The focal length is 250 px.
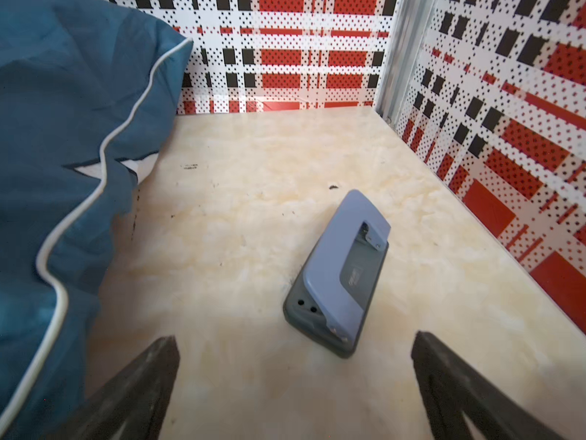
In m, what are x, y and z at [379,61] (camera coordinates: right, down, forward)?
(0.152, -0.262, 0.437)

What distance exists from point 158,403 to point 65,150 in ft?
0.499

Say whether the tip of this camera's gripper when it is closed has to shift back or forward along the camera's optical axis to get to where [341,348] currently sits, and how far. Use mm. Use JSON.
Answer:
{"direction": "forward", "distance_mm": 64}

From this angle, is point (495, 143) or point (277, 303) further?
point (495, 143)

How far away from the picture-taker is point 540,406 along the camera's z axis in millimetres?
155

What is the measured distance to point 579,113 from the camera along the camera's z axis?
0.745ft

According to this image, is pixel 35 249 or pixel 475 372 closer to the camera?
pixel 475 372

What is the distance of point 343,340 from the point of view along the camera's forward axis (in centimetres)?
15.6

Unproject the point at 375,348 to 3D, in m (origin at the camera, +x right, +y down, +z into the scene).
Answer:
(0.057, 0.083, 0.173)

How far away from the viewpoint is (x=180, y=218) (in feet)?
0.801

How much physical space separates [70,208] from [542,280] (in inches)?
16.37

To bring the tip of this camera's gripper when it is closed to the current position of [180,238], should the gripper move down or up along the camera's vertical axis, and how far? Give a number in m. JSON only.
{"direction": "up", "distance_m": 0.034}

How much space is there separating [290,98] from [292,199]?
25.4 centimetres

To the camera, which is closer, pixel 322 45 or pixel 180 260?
pixel 180 260

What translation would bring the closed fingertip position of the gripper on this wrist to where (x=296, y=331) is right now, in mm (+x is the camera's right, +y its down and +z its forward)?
(4, 24, 82)

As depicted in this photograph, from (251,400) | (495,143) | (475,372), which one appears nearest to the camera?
(475,372)

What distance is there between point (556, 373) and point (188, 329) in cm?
25.2

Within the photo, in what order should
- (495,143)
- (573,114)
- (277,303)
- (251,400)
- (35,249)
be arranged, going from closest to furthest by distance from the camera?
(35,249) < (251,400) < (277,303) < (573,114) < (495,143)

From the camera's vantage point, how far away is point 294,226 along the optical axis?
24.5 cm

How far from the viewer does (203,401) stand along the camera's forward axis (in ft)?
0.480

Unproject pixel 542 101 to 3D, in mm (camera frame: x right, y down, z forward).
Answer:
(252, -111, 253)

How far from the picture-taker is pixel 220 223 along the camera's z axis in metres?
0.243

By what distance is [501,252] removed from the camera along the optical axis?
24.2 cm

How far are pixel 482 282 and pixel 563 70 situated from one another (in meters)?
0.202

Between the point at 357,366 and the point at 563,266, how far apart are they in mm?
245

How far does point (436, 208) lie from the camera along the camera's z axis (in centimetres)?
27.9

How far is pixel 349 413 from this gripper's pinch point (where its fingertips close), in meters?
0.084
